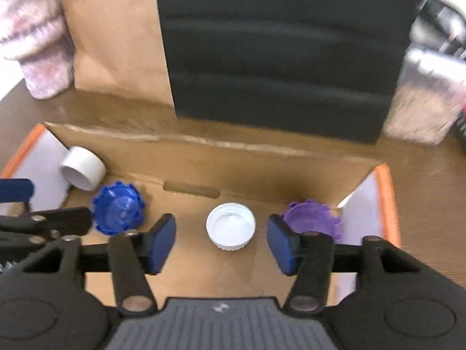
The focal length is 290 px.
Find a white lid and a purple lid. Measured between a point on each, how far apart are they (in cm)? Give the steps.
White lid: pixel (231, 223), depth ≈ 23.6 cm
Purple lid: pixel (305, 215), depth ≈ 22.8 cm
Difference across the image ≈ 6.2 cm
Depth difference = 23.6 - 22.8 = 0.8 cm
Total distance = sqrt(difference across the image^2 + depth difference^2) = sqrt(6.2^2 + 0.8^2) = 6.3 cm
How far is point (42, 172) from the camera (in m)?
0.26
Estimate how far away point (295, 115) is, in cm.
31.3
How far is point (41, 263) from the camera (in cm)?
7.0
